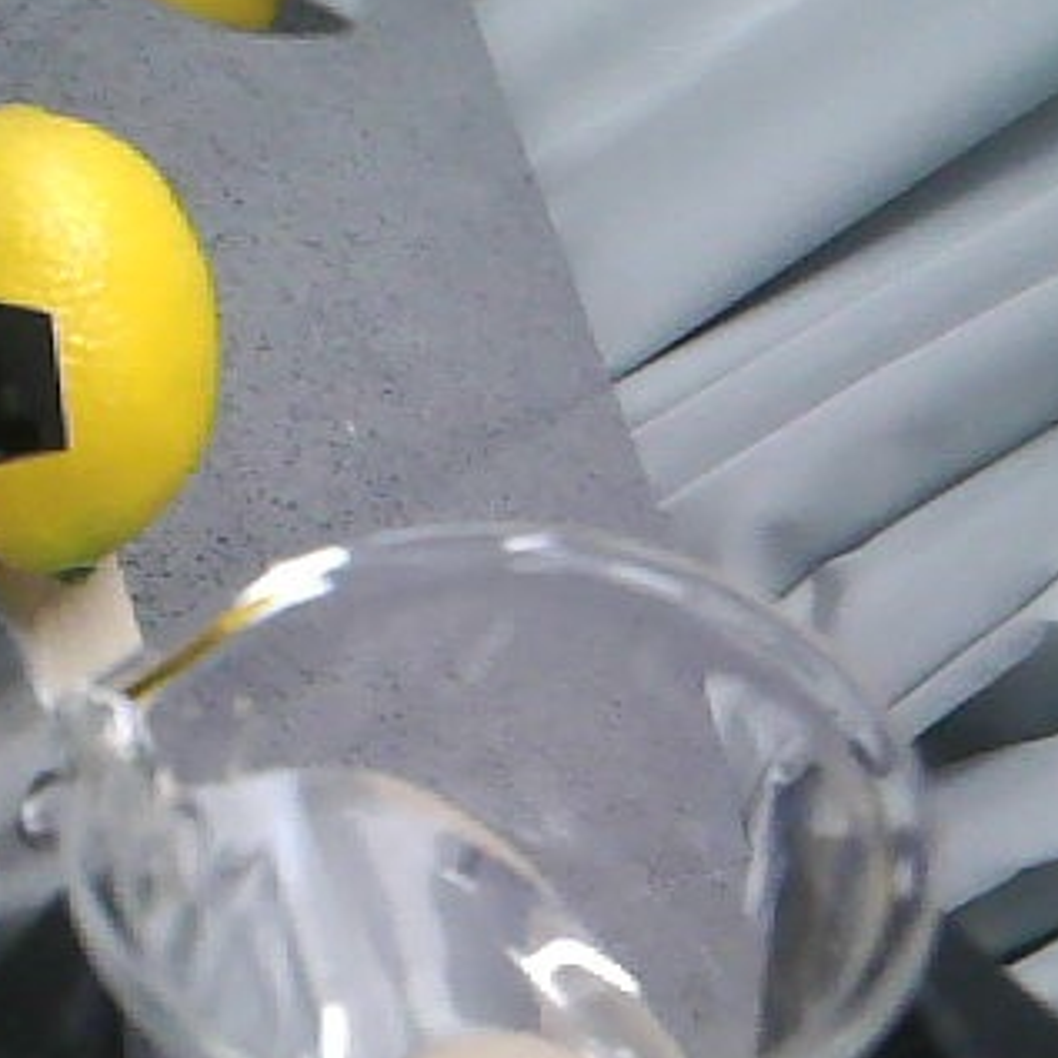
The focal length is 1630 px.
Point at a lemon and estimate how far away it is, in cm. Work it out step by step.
Location: (25, 205)
Edges: (10, 108), (99, 560)
Size in pixels = sqrt((99 - 10)^2 + (560 - 108)^2) = 461 px
True size: about 8.2 cm
Depth = focal length * true size / size in pixels = 1630 * 8.2 / 461 = 29.0 cm
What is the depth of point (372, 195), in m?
0.56
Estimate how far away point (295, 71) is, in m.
0.55
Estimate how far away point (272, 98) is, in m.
0.53
